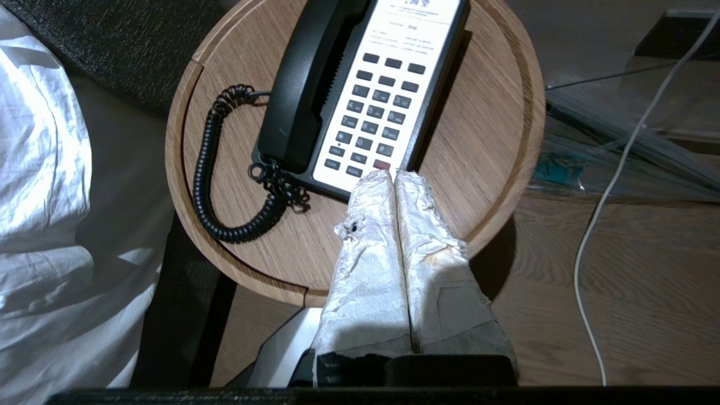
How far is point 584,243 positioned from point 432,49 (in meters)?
0.70

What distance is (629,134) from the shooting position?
0.68 meters

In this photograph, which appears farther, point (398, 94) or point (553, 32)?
point (553, 32)

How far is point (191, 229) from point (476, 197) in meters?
0.29

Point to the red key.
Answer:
(382, 165)

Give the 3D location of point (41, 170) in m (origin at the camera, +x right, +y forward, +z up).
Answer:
(-0.395, 0.445, 0.046)

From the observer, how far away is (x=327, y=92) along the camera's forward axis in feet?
1.09

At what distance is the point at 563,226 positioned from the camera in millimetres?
833

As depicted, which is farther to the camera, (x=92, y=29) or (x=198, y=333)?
(x=198, y=333)

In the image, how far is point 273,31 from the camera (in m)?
0.41

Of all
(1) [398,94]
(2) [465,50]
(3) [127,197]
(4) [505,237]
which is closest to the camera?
(1) [398,94]

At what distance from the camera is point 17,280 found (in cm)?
44.0

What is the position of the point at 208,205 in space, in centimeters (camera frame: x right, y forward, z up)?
(-15.8, 37.7, 0.1)

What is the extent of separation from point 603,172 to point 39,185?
940mm

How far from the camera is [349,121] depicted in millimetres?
329

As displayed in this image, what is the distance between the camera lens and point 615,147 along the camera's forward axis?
69.5cm

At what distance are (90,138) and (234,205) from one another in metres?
0.24

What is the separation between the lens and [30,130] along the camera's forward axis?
1.427ft
